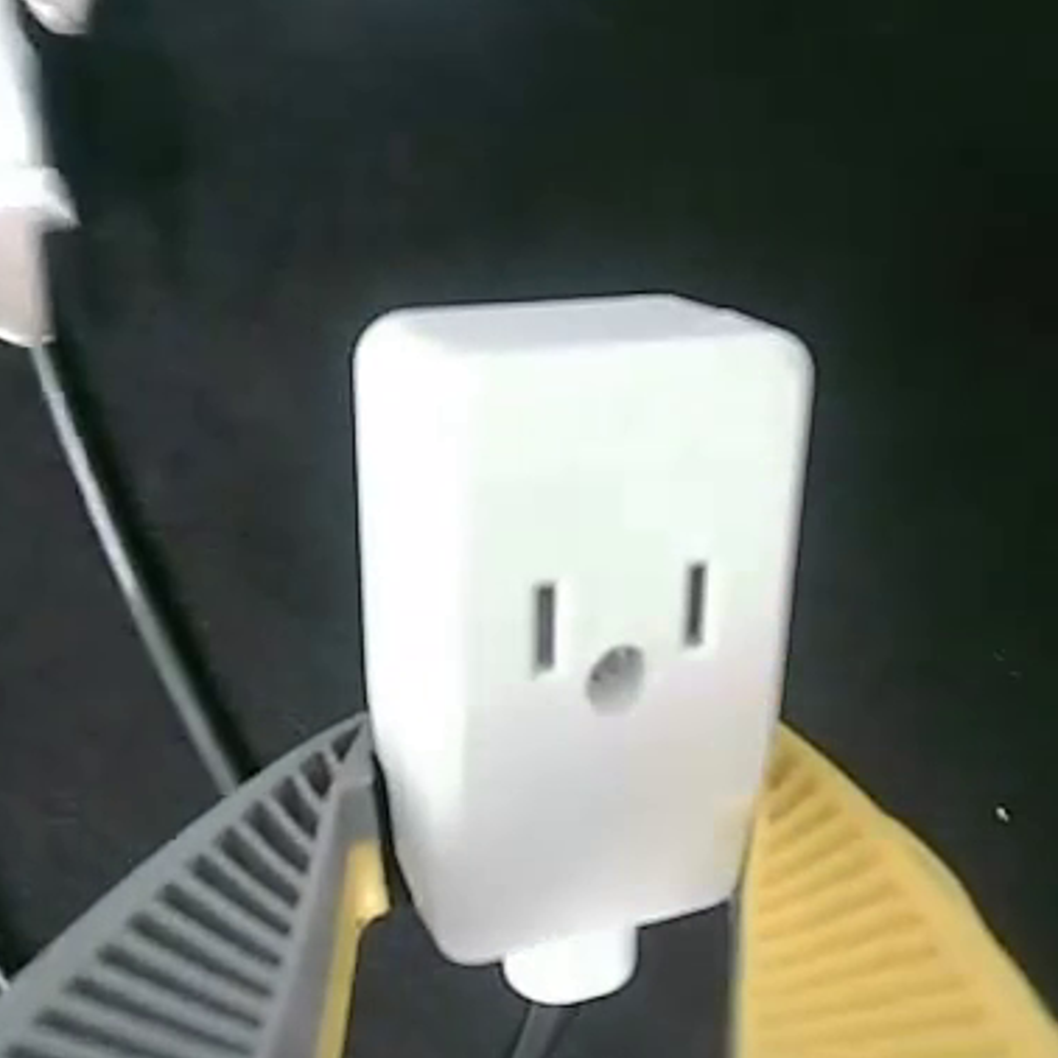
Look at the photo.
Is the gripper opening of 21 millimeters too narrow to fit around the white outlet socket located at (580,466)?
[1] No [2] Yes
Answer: [2]
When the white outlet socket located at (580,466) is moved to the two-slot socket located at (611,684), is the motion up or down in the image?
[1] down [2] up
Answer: [1]
